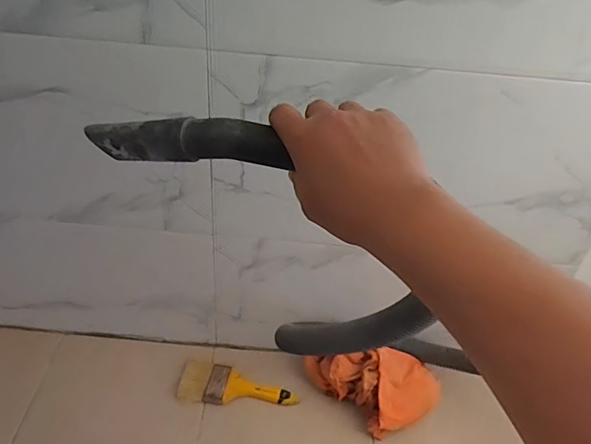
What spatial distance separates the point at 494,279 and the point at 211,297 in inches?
27.57

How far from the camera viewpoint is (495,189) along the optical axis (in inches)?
27.56

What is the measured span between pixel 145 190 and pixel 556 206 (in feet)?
2.018

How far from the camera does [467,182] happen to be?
69.1cm

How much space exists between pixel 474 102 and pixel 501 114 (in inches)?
1.63

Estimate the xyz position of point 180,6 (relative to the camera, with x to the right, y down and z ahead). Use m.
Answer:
(-0.134, -0.251, 0.552)

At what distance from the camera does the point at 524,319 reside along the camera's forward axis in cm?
21.7

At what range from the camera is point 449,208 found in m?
0.263

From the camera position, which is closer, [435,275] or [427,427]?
[435,275]

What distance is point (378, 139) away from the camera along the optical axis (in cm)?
30.5

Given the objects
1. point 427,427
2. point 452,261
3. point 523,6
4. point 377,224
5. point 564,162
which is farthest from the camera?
point 427,427

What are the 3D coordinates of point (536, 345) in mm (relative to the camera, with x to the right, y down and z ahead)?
(107, 55, 214)

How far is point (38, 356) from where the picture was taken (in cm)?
91.2

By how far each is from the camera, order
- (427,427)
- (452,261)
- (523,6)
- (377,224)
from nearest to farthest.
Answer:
1. (452,261)
2. (377,224)
3. (523,6)
4. (427,427)

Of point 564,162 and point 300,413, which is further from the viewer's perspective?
point 300,413

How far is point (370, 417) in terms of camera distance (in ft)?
2.706

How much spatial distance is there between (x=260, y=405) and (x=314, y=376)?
0.358 ft

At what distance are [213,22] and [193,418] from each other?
0.643 meters

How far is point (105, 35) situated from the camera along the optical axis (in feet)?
1.972

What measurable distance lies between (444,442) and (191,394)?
1.428 feet

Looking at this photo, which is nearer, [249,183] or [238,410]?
[249,183]

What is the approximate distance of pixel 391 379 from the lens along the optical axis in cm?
82.9

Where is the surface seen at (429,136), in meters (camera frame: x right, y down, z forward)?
(0.181, -0.115, 0.648)
